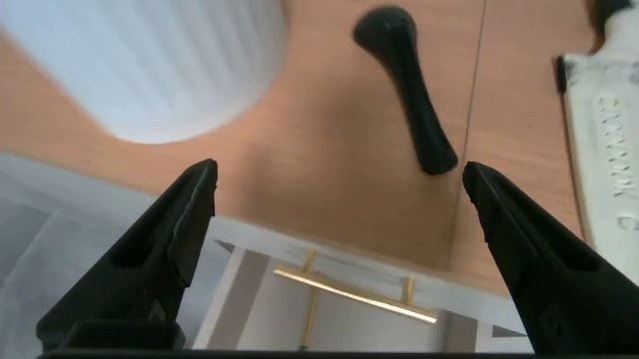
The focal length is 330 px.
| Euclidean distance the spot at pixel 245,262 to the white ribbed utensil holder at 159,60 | 36.2 centimetres. |
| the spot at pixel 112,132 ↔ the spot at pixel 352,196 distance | 18.4 centimetres. |
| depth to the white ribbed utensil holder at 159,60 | 17.1 centimetres. |
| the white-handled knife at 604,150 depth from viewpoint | 22.7 centimetres. |
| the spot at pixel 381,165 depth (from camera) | 24.3 centimetres. |
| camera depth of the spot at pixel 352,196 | 23.1 centimetres. |
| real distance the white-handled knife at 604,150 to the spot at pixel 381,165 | 15.4 centimetres. |
